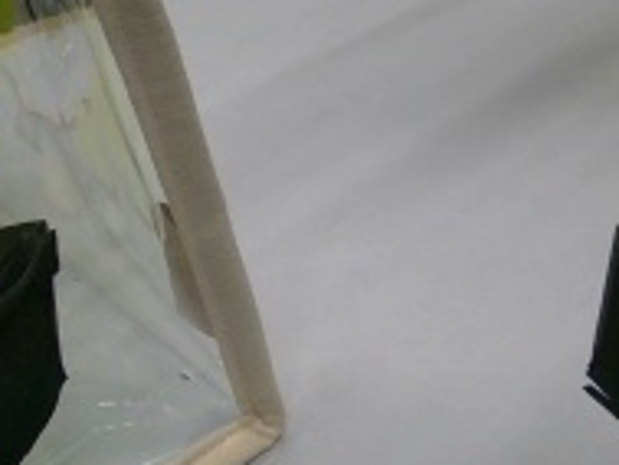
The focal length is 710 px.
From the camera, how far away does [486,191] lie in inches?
10.12

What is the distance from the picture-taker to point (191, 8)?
0.466 metres

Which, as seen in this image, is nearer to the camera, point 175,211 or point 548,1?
point 175,211

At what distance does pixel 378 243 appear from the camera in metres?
0.238

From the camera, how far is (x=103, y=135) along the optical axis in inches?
6.73

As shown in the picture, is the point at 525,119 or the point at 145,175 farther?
the point at 525,119

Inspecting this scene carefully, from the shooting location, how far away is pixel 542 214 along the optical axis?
24.3 centimetres

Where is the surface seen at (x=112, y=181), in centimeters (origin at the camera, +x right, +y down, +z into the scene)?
(-5.1, -1.3, 18.2)

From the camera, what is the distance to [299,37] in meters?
0.401

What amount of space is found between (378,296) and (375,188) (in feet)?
0.200

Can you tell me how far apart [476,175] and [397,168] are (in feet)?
0.096

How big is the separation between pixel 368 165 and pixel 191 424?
0.446ft

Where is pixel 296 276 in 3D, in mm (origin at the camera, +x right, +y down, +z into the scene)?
(-4, 14, 228)

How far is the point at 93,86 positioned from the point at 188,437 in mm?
89

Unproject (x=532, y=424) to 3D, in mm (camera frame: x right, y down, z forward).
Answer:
(54, 47, 173)

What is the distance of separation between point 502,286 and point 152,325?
0.106 m

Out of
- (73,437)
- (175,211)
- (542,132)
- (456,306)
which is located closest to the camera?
(175,211)

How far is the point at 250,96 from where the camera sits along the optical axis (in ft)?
1.126

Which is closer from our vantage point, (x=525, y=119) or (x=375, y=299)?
(x=375, y=299)

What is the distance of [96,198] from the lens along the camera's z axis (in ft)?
0.691

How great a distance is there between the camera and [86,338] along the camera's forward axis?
21.2cm

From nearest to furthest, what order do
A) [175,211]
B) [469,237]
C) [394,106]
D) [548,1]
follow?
[175,211] → [469,237] → [394,106] → [548,1]

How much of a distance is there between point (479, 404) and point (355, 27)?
10.85 inches
